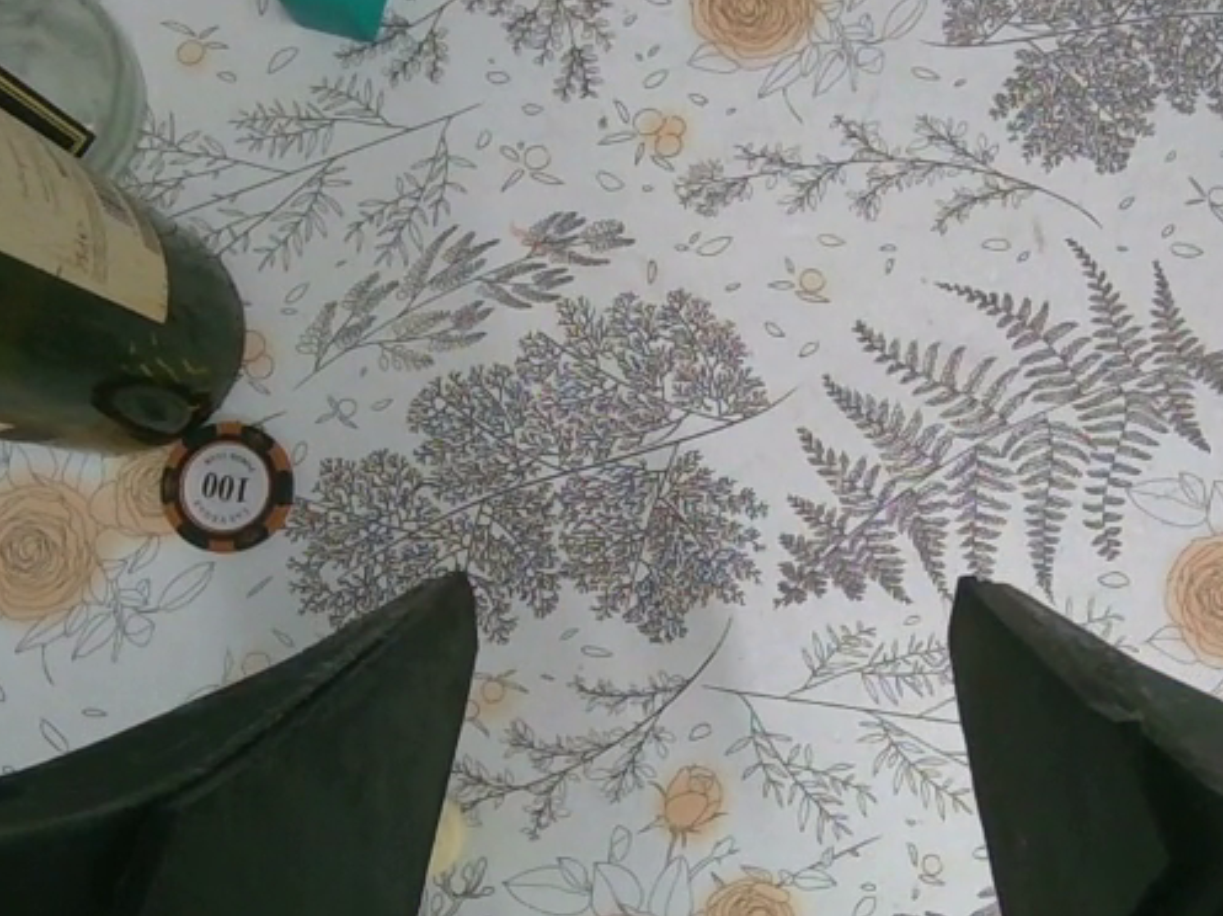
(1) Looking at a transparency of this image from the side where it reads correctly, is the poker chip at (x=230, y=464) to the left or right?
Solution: Left
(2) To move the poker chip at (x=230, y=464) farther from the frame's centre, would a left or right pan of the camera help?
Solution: Right
